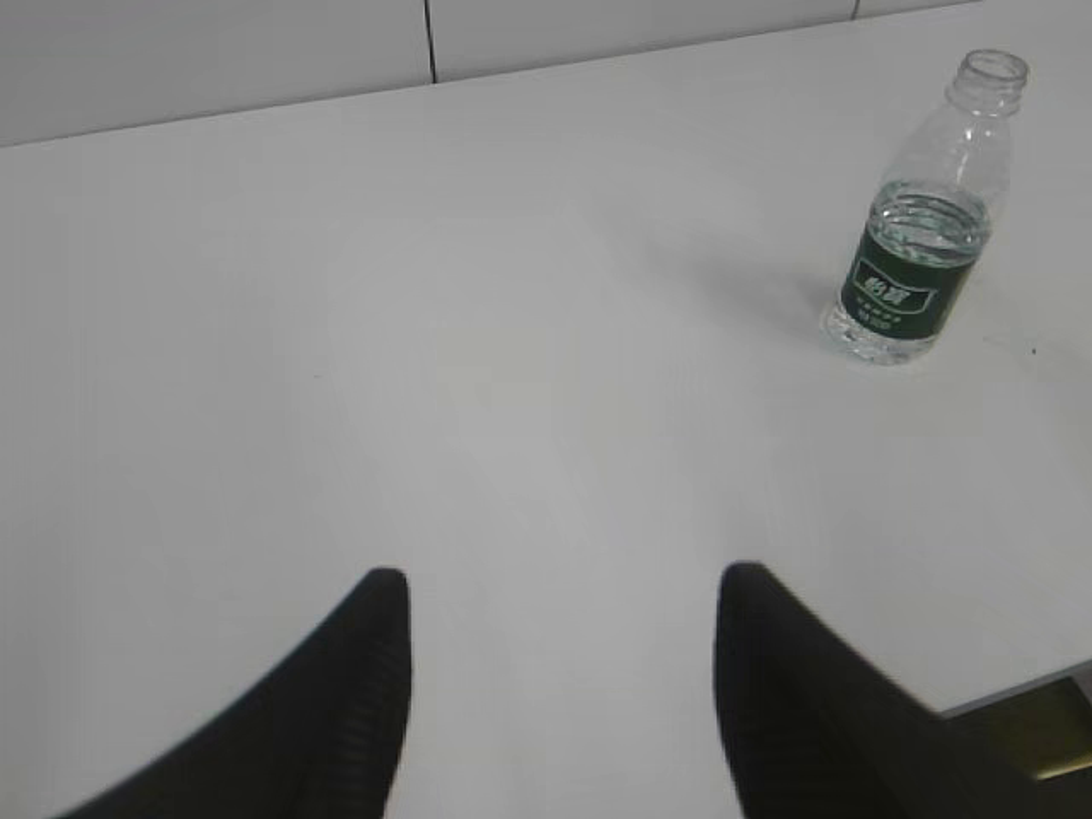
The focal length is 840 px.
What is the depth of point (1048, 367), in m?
0.453
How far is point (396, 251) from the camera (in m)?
0.533
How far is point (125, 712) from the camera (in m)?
0.340
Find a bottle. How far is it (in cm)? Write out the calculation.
Position in the image: (939, 203)
Endpoints: (867, 358), (1006, 54)
Size in the image = sqrt((1006 - 867)**2 + (358 - 54)**2) = 334 px
Real size ~ 15.6 cm
Depth = focal length * real size / size in the image = 840 * 15.6 / 334 = 39.2 cm
